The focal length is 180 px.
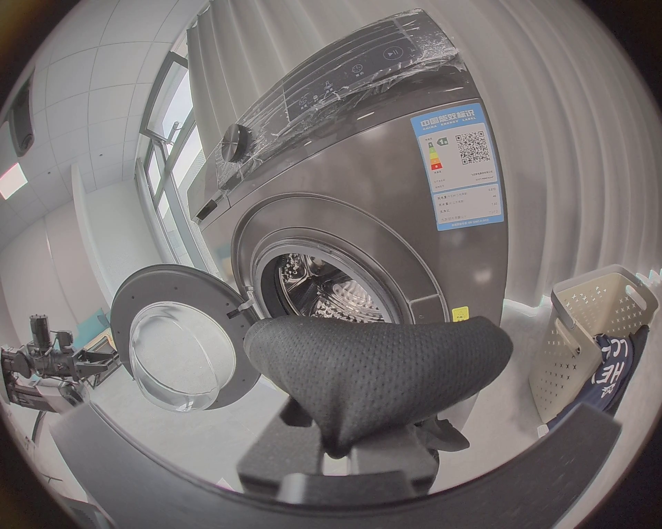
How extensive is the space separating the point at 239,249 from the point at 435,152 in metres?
0.38

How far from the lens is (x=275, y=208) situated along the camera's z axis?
26.1 cm

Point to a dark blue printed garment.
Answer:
(615, 372)

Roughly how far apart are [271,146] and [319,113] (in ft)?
0.26

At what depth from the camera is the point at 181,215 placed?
205.9 centimetres

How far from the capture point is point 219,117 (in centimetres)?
80.7

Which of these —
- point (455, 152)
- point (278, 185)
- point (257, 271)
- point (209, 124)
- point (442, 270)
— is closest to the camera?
point (455, 152)

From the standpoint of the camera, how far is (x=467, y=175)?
0.13 metres

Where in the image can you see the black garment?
[373,372]

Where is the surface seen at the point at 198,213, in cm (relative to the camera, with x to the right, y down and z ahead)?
(-32.6, -12.4, 36.6)

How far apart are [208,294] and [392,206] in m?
0.43

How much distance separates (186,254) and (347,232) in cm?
306.1

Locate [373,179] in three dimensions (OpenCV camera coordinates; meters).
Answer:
(0.044, -0.088, 0.173)

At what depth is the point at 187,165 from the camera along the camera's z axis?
5.234 ft

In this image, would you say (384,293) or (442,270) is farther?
(384,293)

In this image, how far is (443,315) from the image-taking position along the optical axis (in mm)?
201

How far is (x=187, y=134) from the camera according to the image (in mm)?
1328

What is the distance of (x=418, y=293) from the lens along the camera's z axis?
21.0cm

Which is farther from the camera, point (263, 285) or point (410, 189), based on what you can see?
point (263, 285)
